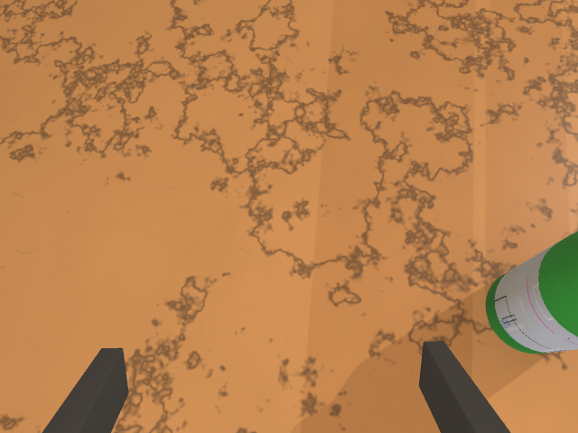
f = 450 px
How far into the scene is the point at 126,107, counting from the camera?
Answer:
31.9 cm
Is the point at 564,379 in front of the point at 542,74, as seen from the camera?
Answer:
yes
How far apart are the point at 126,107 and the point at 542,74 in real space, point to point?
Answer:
28.4 cm
